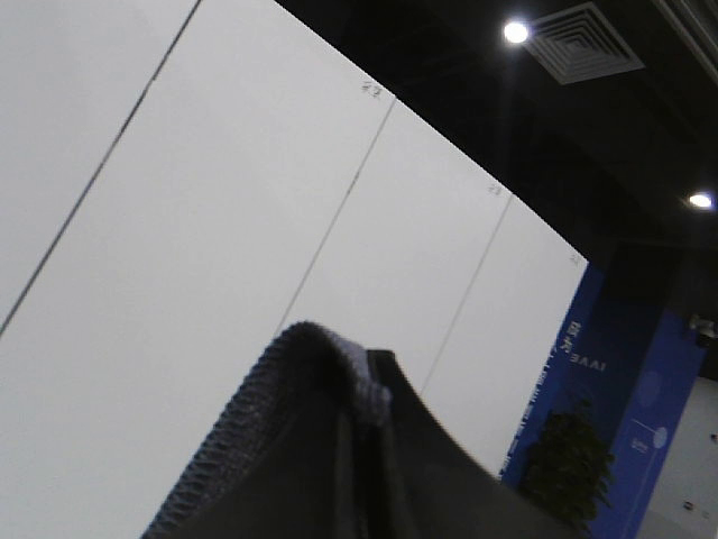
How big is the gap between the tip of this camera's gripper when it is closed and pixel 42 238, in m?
0.802

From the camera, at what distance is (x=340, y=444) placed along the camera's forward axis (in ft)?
0.265

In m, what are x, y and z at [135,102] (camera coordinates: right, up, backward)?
(-0.324, 0.208, -0.816)

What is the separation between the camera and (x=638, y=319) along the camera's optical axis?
4084 mm

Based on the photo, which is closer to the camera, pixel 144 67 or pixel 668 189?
pixel 144 67

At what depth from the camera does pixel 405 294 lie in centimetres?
114.5

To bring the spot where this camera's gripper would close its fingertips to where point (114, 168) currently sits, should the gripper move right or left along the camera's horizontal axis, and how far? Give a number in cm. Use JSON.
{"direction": "left", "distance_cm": 35.5}

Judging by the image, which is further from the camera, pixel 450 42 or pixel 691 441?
pixel 691 441

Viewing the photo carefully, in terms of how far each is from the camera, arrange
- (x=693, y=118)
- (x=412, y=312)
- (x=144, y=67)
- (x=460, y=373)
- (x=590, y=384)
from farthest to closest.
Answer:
(x=590, y=384)
(x=693, y=118)
(x=460, y=373)
(x=412, y=312)
(x=144, y=67)

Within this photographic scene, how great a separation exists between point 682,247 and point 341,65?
392.1 cm

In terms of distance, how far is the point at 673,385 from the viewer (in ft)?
13.981

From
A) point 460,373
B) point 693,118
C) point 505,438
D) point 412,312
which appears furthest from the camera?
point 693,118

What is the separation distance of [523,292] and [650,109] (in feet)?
6.692

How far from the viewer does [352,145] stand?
1018 millimetres

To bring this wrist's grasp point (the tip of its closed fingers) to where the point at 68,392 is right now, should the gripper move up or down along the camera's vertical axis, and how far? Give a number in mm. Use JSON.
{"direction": "down", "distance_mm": 192}

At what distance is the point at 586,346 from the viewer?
428.8 cm

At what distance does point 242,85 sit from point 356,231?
33.4 centimetres

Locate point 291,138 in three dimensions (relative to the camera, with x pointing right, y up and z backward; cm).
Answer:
(-11.3, 18.3, -95.4)

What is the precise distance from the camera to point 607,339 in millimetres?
4193

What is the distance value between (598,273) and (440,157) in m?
3.725

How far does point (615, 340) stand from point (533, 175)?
1.418 meters

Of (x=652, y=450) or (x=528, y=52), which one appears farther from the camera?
(x=652, y=450)

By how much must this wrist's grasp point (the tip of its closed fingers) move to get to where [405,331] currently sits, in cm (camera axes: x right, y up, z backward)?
(10.2, -15.1, -104.1)

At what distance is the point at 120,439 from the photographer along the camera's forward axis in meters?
0.901

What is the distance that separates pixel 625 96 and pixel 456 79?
2.899ft

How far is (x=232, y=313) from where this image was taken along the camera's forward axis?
37.64 inches

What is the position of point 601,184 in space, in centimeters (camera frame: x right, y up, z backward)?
(161.5, 39.6, -367.5)
